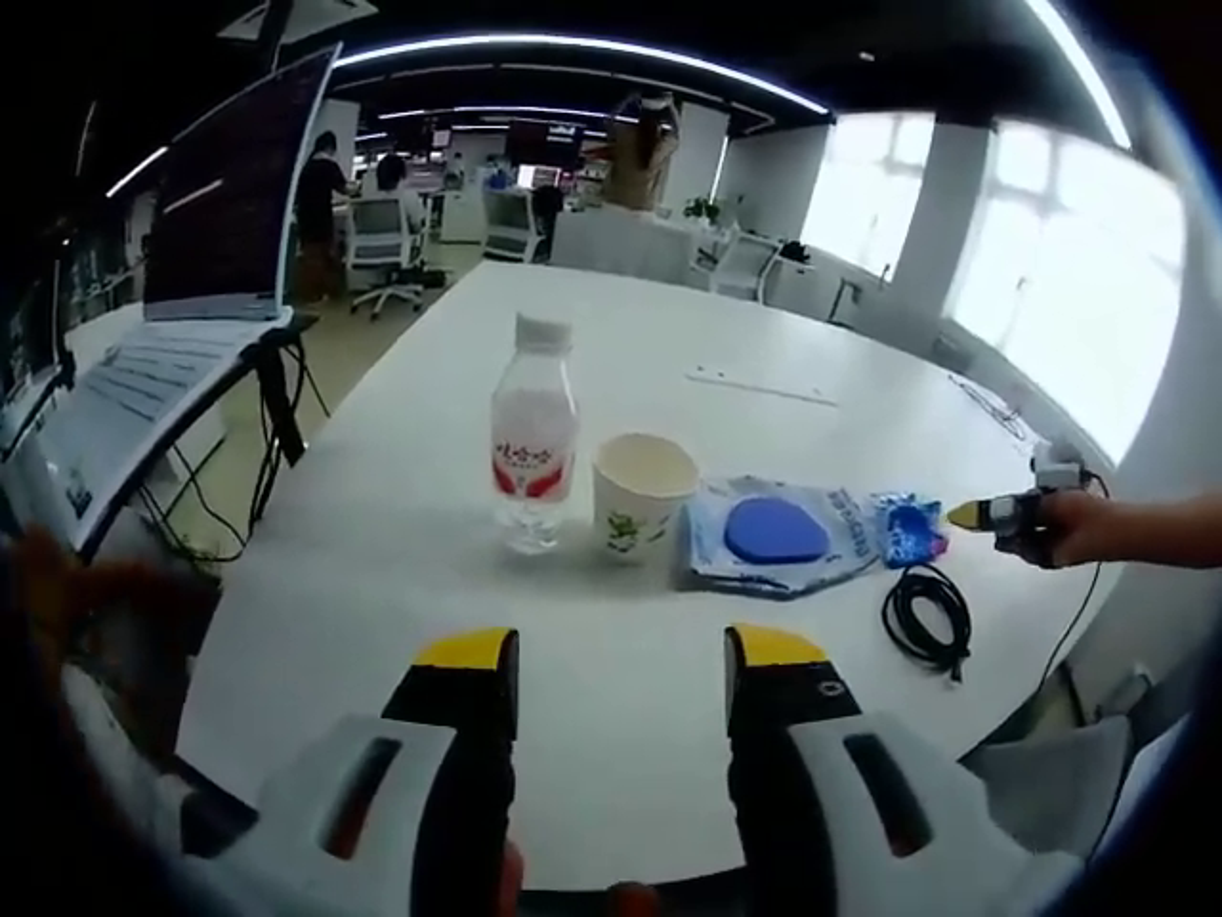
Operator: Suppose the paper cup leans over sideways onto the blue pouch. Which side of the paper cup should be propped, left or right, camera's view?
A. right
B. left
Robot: A
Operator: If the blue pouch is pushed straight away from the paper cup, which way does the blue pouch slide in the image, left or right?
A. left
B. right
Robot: B
